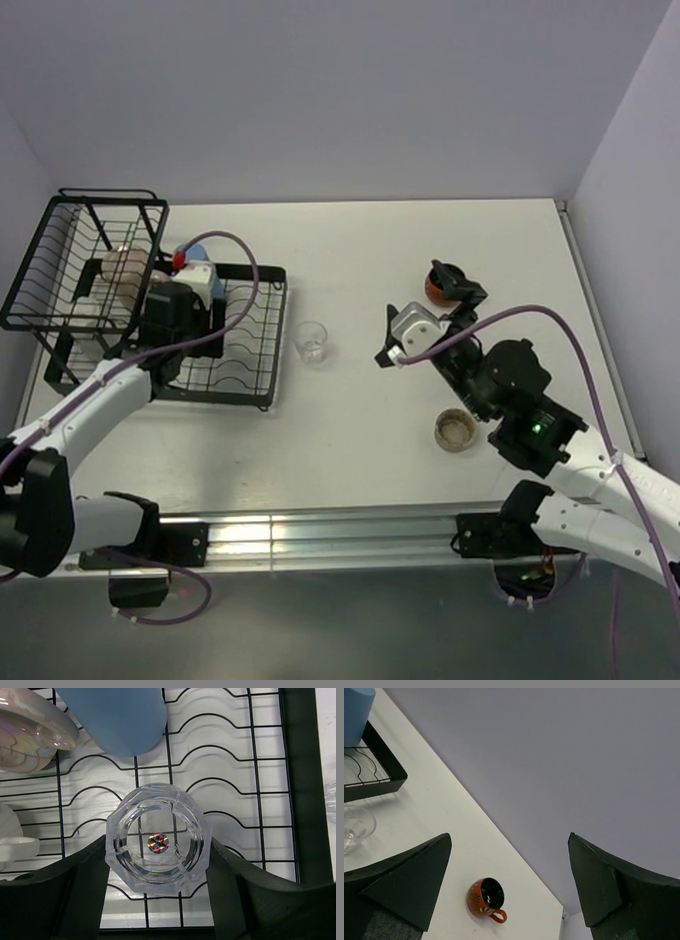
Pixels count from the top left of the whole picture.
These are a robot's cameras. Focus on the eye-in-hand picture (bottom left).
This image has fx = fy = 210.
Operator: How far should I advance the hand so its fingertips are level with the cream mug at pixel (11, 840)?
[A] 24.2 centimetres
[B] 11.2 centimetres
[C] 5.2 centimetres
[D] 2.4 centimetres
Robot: D
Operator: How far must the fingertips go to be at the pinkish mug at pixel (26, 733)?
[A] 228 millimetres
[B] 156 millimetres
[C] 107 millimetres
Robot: B
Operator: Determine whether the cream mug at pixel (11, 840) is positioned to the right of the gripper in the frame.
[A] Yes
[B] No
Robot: B
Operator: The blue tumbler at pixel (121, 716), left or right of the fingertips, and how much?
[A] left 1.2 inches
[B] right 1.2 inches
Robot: A
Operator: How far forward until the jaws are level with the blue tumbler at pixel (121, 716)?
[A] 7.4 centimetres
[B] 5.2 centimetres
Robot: A
